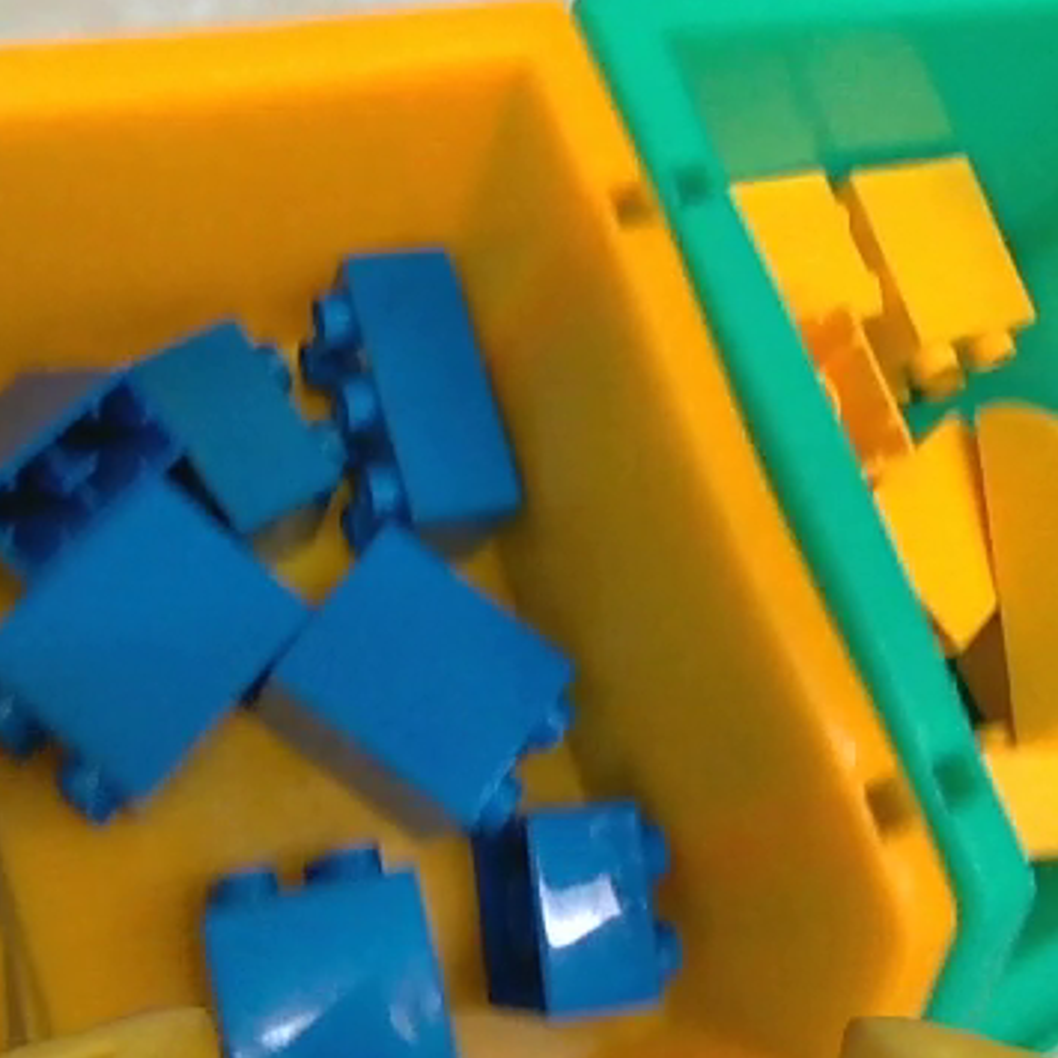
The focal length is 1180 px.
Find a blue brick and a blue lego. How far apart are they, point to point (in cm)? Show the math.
Blue brick: pixel (153, 627), depth ≈ 17.0 cm
Blue lego: pixel (332, 999), depth ≈ 16.5 cm
Offset across the image ≈ 5.9 cm
Depth offset = 17.0 - 16.5 = 0.5 cm
Total distance = √(offset across the image² + depth offset²) = √(5.9² + 0.5²) = 5.9 cm
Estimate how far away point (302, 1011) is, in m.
0.16
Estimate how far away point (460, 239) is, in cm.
19.6
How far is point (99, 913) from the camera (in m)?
0.19
